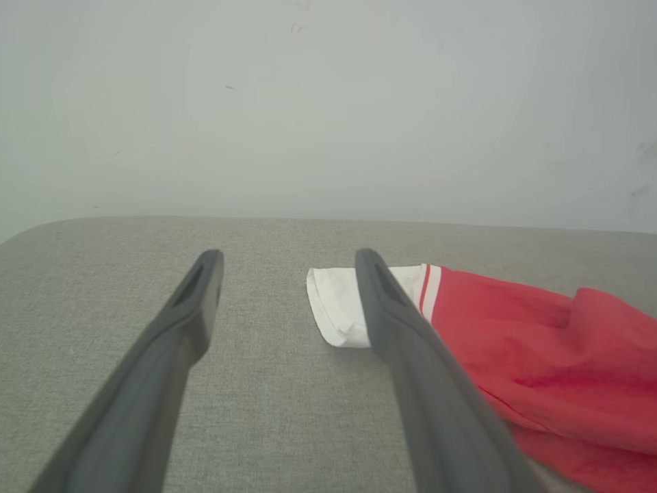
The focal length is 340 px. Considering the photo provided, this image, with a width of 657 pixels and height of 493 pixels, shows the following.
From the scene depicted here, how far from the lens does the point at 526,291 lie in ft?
1.05

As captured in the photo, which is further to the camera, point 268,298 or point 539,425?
point 268,298

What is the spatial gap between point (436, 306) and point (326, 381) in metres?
0.13

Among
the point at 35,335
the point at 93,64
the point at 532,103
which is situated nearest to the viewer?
the point at 35,335

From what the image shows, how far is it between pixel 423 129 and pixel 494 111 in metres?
0.13

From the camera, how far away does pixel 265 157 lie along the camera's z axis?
1.956 ft

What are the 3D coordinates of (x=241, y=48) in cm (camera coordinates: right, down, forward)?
(-13.8, -31.4, 50.4)

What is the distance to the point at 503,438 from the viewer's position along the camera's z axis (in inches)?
2.24

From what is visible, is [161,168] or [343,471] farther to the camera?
[161,168]

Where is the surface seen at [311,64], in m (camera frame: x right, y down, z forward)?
(-0.027, -0.297, 0.529)

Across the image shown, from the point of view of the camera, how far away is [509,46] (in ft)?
1.82

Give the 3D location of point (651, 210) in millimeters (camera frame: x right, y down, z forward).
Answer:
(717, -80, 760)

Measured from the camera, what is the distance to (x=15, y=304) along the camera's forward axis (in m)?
0.28

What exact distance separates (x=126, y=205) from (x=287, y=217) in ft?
1.03

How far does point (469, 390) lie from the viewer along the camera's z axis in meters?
0.06

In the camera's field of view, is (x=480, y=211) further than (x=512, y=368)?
Yes

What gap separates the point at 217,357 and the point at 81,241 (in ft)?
0.90

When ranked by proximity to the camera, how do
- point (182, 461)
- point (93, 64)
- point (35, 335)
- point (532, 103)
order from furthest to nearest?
1. point (532, 103)
2. point (93, 64)
3. point (35, 335)
4. point (182, 461)

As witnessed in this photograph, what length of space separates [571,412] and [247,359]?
211 mm

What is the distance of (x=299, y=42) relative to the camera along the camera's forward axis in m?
0.51

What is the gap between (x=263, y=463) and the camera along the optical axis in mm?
200

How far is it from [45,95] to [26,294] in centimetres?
40.3

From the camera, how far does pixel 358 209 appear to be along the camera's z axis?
0.67m
